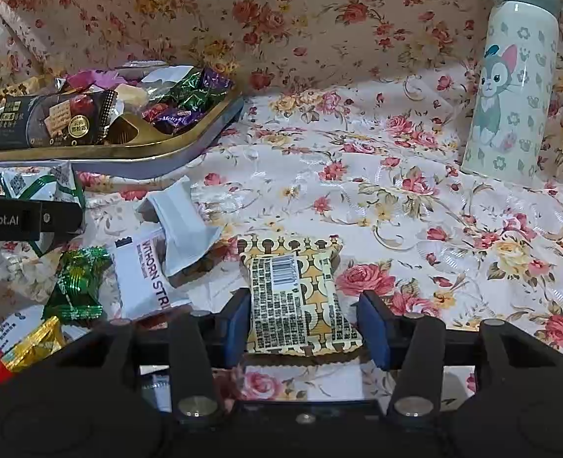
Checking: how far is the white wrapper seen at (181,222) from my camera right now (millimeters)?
189
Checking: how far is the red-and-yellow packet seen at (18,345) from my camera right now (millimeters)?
125
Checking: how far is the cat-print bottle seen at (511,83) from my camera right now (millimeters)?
223
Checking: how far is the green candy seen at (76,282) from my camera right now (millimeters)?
162
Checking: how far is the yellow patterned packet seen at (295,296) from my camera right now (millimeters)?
139
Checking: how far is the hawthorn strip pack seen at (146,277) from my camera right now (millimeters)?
167
